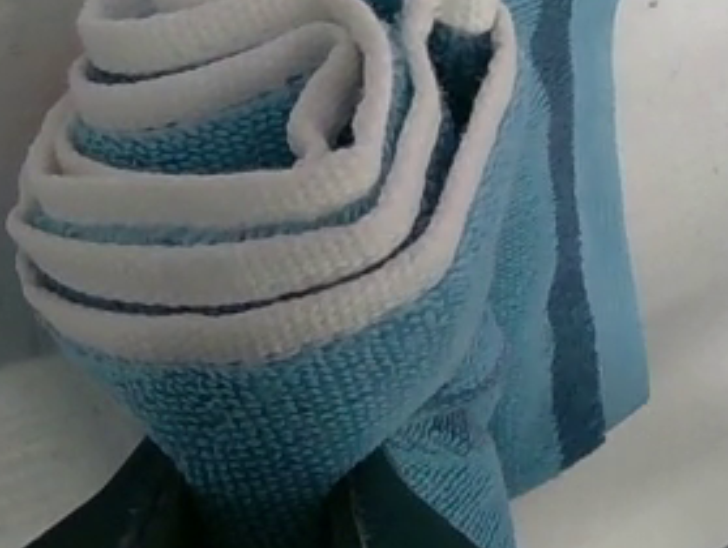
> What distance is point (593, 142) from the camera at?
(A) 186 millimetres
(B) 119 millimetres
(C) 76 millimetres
A
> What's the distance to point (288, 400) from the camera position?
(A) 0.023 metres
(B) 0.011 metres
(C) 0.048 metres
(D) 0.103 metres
D
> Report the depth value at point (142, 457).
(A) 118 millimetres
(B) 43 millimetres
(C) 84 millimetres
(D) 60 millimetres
A
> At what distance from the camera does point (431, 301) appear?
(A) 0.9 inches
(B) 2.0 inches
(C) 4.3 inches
C
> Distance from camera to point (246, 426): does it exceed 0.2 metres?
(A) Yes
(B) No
B
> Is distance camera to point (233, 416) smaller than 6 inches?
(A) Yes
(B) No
A
